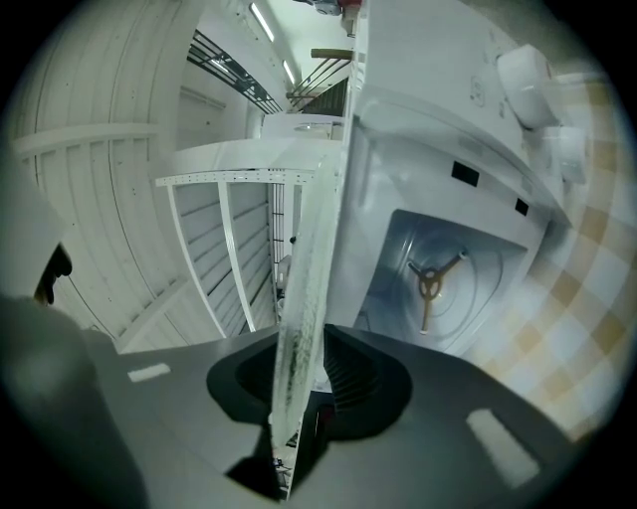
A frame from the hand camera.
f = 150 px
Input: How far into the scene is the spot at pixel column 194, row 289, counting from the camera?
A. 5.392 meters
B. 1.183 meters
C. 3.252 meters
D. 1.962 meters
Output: D
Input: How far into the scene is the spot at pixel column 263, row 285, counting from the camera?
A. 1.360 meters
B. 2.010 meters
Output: A
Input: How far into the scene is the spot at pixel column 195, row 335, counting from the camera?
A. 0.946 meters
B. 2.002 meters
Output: B
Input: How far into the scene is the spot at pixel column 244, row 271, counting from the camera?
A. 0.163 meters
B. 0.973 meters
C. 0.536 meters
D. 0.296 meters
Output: B
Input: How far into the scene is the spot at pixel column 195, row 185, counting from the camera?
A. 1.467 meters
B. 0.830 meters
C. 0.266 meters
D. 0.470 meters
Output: B
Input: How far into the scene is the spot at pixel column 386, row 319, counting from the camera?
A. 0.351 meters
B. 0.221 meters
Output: A
